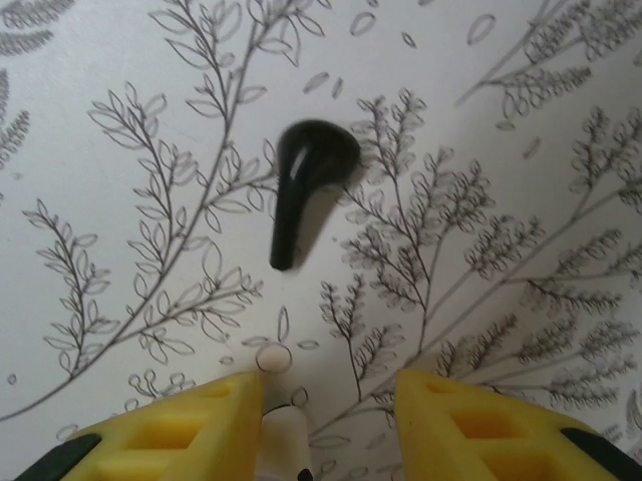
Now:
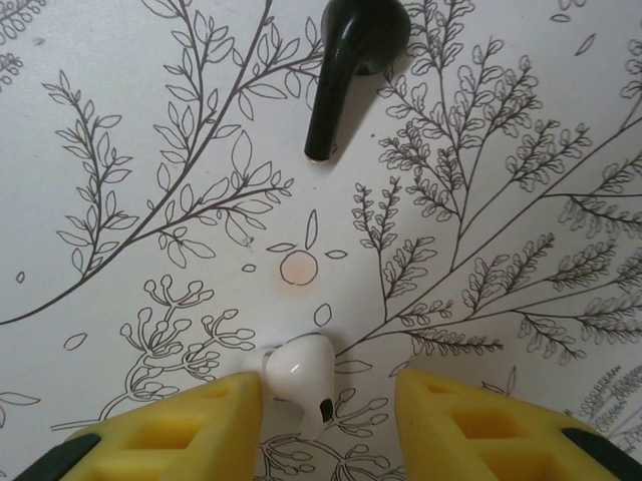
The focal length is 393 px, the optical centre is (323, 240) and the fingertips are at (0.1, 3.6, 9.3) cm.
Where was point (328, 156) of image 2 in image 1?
[291, 264]
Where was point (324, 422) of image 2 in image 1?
out of view
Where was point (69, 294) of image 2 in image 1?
[59, 391]
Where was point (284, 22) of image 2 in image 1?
[243, 145]
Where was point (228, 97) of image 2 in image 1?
[195, 214]
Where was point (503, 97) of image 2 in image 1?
[457, 198]
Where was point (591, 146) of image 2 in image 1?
[545, 236]
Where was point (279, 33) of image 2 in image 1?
[239, 155]
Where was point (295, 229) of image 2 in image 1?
[267, 325]
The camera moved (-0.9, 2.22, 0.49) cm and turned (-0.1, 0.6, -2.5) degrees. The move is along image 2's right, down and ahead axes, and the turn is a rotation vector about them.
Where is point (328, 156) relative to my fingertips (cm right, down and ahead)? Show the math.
Same point in image 1: (291, 264)
Lens distortion: small
Corrected for the turn = (291, 264) rotated by (0.1, -0.6, 2.5) degrees = (286, 262)
Shift in y = 262 − 156 = 106 px
Pixels from centre = 262 − 240 = 22 px
Depth = (focal length × move down − pixels from centre × move ahead) / shift = (393 × 2.22 − 22 × 0.49) / 106 = (872.46 − 10.78) / 106 = 861.68 / 106 = 8.1 cm
Right of the camera = (x − centre x) × depth / focal length = (328 − 323) × 8.1 / 393 = 0.1 cm
Down from the camera = (y − centre y) × depth / focal length = (156 − 240) × 8.1 / 393 = -1.7 cm
From the fingertips = (right, down, depth) − fingertips = (0.1, -1.7, 8.1) − (0.1, 3.6, 9.3) = (0.0, -5.3, -1.2) cm
Between the fingers? no
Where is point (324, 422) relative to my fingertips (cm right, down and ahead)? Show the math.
Same point in image 1: out of view, so can't triangulate
Estimated depth ≈ 9.6 cm
Right of the camera = (x − centre x) × depth / focal length = (324 − 323) × 9.6 / 393 = 0.0 cm
Down from the camera = (y − centre y) × depth / focal length = (422 − 240) × 9.6 / 393 = 4.4 cm
From the fingertips = (right, down, depth) − fingertips = (0.0, 4.4, 9.6) − (0.1, 3.6, 9.3) = (-0.1, 0.8, 0.3) cm
Between the fingers? yes
